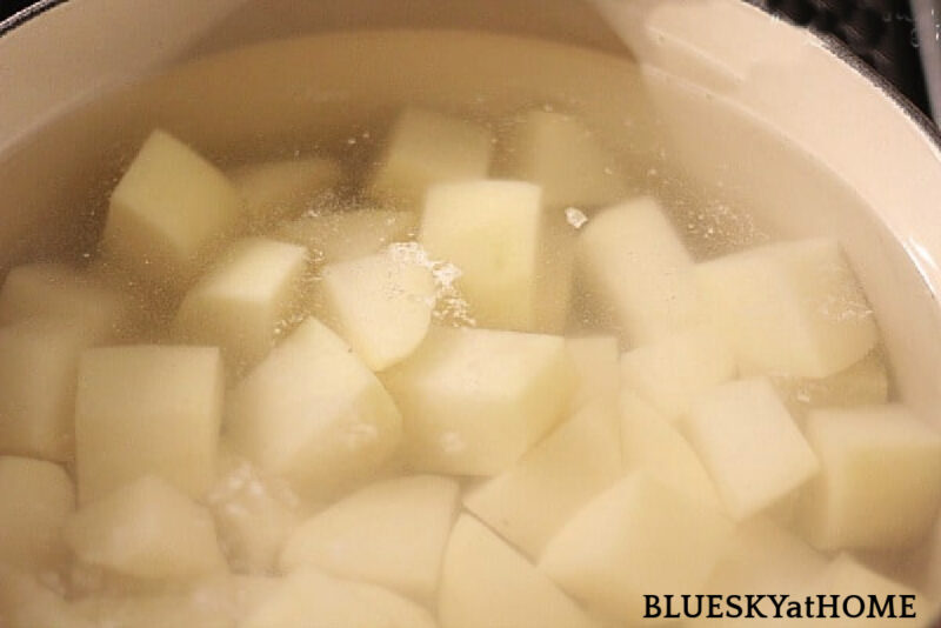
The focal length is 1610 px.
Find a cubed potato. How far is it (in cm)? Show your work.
Location: (480, 398)
Opposite edges: (405, 423), (572, 367)
Apparent size = √((572 − 405)² + (423 − 367)²) = 176 px
Actual size ≈ 3.8 cm
Distance = focal length × actual size ÷ apparent size = 1610 × 3.8 ÷ 176 = 34.8 cm
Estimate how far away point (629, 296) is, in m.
0.375
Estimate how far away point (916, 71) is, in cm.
41.4
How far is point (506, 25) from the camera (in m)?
0.403
